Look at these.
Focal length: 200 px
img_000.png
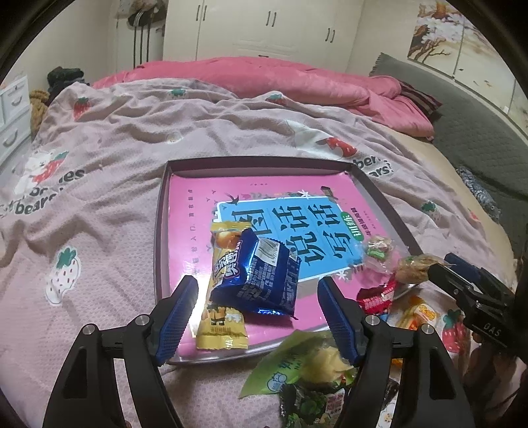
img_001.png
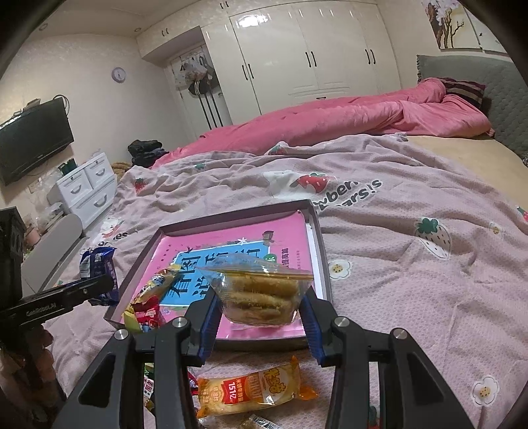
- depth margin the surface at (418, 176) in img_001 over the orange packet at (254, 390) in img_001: 18 centimeters
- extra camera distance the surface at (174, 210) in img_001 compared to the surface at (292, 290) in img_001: 40 centimeters
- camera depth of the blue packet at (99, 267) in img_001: 17 centimeters
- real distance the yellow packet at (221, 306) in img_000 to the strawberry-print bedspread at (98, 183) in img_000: 23 centimeters
